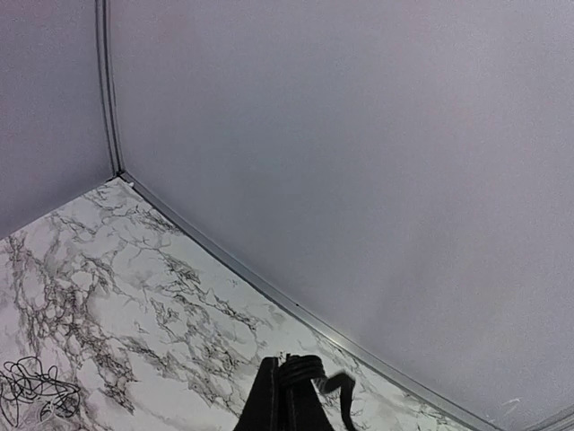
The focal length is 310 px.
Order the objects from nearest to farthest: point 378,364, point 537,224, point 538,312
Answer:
point 537,224 < point 538,312 < point 378,364

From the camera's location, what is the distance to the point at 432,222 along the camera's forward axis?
1.110 ft

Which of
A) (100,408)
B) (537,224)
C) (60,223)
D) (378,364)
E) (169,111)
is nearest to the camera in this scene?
(537,224)

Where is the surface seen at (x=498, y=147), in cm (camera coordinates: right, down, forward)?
(22.1, -6.6, 25.5)

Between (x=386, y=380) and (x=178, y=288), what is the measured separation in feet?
1.365

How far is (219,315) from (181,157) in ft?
1.052

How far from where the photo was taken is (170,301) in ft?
1.742

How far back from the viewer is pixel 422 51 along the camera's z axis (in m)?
0.262

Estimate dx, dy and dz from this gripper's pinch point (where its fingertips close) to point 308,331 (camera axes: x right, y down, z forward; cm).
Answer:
(5.0, 16.0, 43.0)

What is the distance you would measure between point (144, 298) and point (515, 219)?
0.587 meters

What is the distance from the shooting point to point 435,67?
0.261m

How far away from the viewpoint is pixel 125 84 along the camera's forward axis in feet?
2.100

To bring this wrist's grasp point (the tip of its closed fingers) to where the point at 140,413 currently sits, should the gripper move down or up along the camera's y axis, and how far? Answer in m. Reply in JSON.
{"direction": "down", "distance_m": 0.248}

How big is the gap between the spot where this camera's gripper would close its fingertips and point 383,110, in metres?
0.303

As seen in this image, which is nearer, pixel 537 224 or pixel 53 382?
pixel 537 224

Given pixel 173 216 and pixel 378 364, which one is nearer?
pixel 378 364

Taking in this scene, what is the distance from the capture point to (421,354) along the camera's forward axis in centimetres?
43.2

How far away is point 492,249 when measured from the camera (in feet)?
0.982

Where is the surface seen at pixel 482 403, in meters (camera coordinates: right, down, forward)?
(0.355, 0.332, 0.386)

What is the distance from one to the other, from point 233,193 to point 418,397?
495mm

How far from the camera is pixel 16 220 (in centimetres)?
60.6

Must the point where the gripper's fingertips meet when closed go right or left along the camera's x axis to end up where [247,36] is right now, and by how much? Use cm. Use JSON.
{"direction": "left", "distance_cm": 4.5}

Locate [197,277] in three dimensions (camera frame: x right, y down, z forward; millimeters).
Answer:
(-160, 125, 583)

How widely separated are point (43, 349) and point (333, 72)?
0.626 metres

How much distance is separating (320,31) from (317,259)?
0.335 meters

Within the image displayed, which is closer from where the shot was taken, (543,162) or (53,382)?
(543,162)

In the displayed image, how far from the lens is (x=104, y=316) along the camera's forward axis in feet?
1.559
